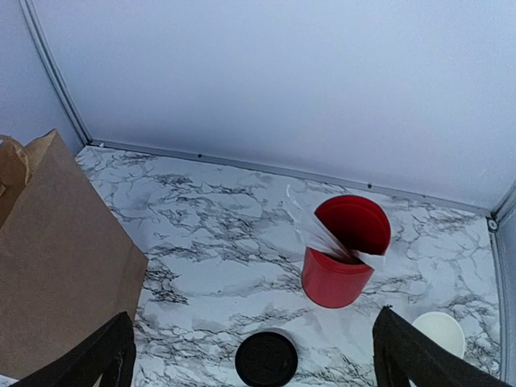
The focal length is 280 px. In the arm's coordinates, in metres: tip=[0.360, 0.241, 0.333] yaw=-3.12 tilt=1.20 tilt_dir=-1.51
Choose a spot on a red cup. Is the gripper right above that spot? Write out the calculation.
Red cup: at (344, 254)
Spot straight below the gripper: (273, 380)
Error right in the image ≈ 0.095 m
Error up in the image ≈ 0.136 m
Image right, in the arm's axes = (cos(yaw), sin(yaw)) = (cos(-3.12), sin(-3.12)) = (-1.000, -0.022)
Image up, in the arm's axes = (-sin(yaw), cos(yaw)) = (0.022, -1.000)
Move = error right × image right + error up × image up = 0.095 × (-1.000, -0.022) + 0.136 × (0.022, -1.000) = (-0.092, -0.138) m
Target = tip + move = (0.360, 0.241) + (-0.092, -0.138) = (0.268, 0.103) m
Distance to move = √((-0.092)² + (-0.138)²) = 0.166 m
Lined up (within 0.02 m)? 0.166 ≥ 0.02, so no
